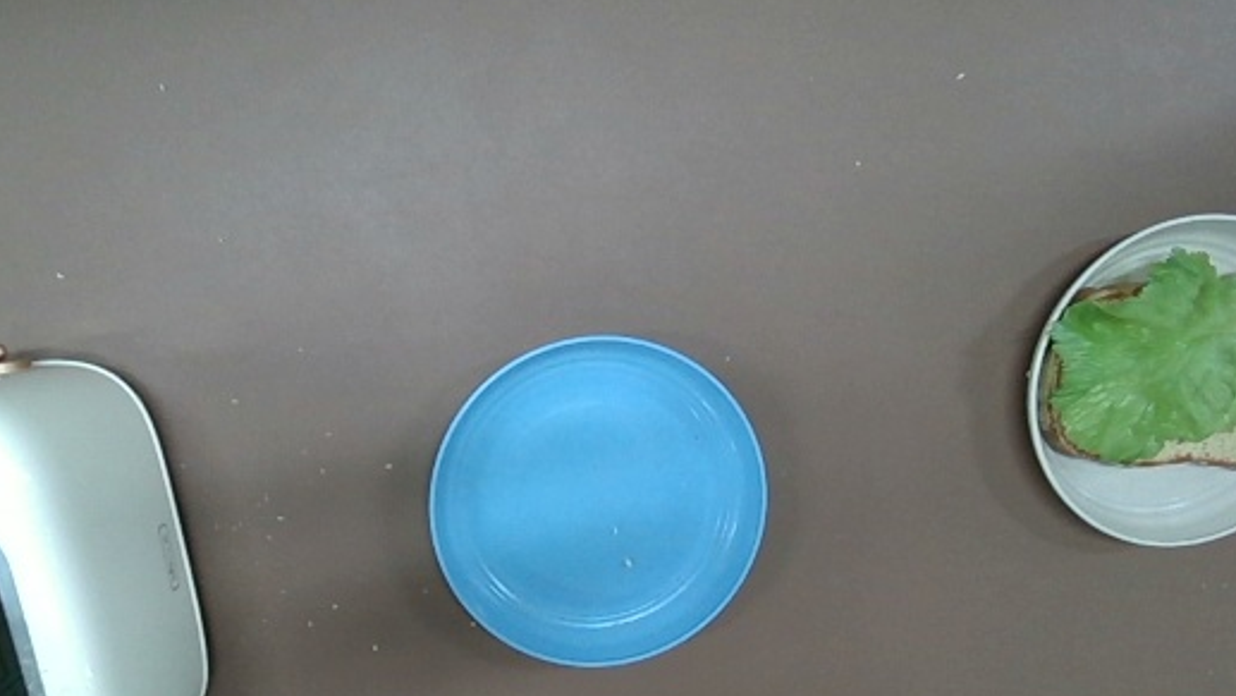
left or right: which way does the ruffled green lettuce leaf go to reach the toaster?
left

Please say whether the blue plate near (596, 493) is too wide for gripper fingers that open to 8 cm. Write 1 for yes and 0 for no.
1

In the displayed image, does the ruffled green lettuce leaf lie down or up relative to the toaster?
up

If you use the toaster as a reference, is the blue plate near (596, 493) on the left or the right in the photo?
right

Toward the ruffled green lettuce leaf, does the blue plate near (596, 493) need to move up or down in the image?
up

